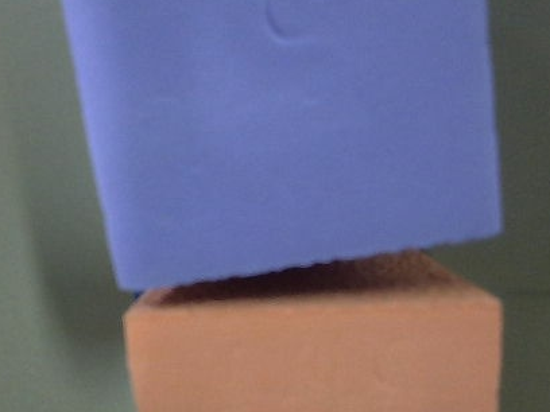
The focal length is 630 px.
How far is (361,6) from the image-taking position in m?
0.089

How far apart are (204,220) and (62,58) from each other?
0.082 m

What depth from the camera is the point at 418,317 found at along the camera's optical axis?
0.309 ft

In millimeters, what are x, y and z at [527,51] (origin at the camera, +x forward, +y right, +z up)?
(153, 59, 36)

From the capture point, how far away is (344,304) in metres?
0.095

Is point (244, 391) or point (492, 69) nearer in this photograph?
point (244, 391)

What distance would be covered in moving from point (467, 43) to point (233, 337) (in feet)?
0.176

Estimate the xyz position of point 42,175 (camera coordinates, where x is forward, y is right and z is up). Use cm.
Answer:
(15.6, -5.8, 0.8)

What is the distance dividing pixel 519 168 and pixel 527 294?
0.104 ft

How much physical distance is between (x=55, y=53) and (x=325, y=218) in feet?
0.307

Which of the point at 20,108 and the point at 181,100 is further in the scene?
the point at 20,108

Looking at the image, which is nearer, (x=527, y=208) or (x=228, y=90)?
(x=228, y=90)

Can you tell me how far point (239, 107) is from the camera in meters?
0.091

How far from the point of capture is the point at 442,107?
91mm

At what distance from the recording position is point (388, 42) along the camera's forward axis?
9.0 cm

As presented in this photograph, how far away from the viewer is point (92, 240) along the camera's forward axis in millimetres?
158

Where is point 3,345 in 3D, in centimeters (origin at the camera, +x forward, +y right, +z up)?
(16.1, -7.1, -3.7)

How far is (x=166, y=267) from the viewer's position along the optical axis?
3.69 inches

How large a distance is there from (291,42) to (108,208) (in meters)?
0.036

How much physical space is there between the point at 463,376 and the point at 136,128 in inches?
2.41

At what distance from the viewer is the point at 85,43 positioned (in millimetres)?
90
